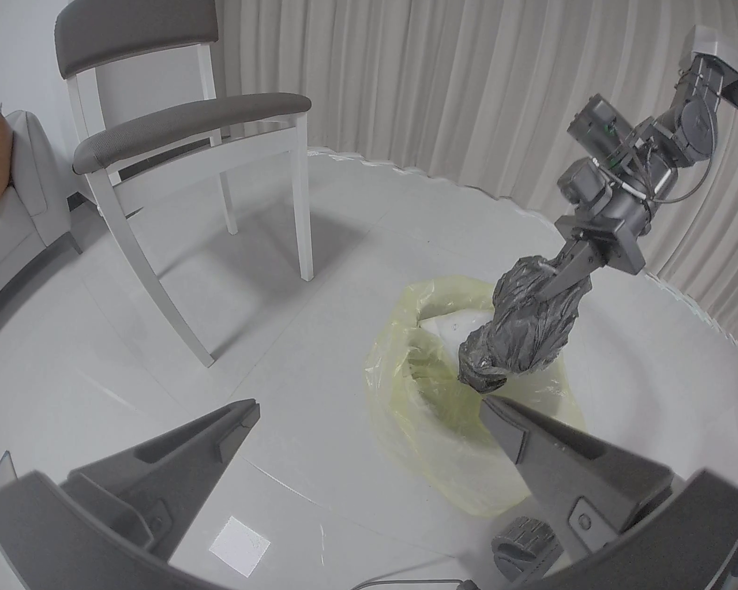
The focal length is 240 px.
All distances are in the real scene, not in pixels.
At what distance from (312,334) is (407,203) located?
765 millimetres

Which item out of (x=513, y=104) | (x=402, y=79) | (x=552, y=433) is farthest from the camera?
(x=402, y=79)

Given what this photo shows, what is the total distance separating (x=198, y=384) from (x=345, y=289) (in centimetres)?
41.7

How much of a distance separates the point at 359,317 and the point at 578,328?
2.322ft

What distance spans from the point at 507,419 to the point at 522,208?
1469 mm

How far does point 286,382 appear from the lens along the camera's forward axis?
457mm

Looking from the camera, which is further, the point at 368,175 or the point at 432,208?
the point at 368,175

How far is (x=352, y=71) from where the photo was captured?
3.409 ft

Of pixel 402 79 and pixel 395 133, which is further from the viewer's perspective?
pixel 395 133

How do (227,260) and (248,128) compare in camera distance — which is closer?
(227,260)

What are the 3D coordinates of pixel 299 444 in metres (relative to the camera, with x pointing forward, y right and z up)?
(0.383, -0.122, -0.268)

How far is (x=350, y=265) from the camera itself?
0.712 metres

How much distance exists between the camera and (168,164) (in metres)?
0.222

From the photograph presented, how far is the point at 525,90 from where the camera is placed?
0.782 meters

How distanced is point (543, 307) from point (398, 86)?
56.32 inches

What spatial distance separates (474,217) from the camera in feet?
3.378

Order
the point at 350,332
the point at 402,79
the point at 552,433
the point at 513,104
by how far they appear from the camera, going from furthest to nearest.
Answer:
the point at 402,79, the point at 513,104, the point at 350,332, the point at 552,433

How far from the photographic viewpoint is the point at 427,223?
0.933 metres

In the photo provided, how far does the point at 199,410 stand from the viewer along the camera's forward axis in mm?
385

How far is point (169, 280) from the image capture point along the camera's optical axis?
1.925 feet

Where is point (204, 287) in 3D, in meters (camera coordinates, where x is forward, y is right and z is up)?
(0.588, -0.457, 0.018)

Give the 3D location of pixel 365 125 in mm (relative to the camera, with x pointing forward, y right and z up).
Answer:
(1232, -18, 998)

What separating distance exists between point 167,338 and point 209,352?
131mm
